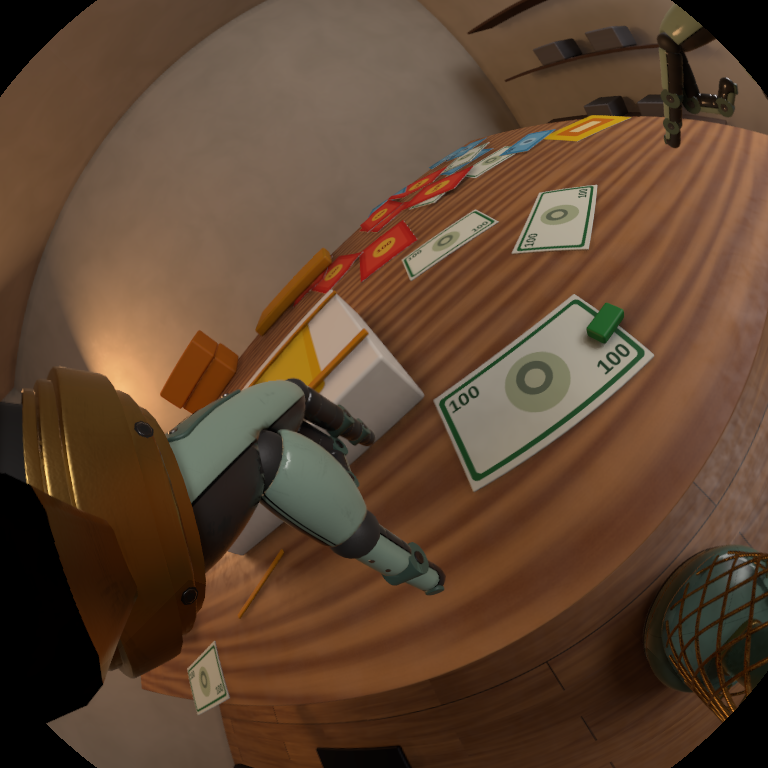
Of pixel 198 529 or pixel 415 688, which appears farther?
pixel 415 688

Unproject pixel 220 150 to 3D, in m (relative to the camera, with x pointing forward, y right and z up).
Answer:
(1.151, -0.998, 1.425)

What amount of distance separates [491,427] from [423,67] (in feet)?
8.084

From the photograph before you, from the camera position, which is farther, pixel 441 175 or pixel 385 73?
pixel 385 73

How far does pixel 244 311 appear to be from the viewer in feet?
5.772

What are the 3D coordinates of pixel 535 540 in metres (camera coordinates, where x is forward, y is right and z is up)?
(0.187, 0.122, -0.126)

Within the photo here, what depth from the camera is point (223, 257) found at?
152.7 cm

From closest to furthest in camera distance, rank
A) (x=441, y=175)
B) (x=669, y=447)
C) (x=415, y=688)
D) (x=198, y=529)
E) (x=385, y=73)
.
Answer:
(x=198, y=529), (x=669, y=447), (x=415, y=688), (x=441, y=175), (x=385, y=73)

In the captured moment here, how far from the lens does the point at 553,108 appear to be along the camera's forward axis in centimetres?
113.9

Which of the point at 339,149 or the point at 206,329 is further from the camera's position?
the point at 206,329

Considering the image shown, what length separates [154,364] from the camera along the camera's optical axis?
1670 mm

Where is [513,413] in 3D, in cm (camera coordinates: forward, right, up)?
(26.4, 12.7, -2.9)

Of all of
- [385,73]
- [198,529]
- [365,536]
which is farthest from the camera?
[385,73]

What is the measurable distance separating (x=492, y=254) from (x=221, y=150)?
1.831 metres

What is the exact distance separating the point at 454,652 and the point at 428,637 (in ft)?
0.097

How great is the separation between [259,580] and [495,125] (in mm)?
2850

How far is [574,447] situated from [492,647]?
18.2 cm

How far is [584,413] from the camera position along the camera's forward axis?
0.212 metres

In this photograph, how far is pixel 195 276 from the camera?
4.966 ft

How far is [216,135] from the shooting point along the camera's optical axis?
108.2 cm

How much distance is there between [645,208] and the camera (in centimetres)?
24.8

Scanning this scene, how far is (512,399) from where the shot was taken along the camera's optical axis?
0.895ft

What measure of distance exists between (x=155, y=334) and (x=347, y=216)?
156.8 cm
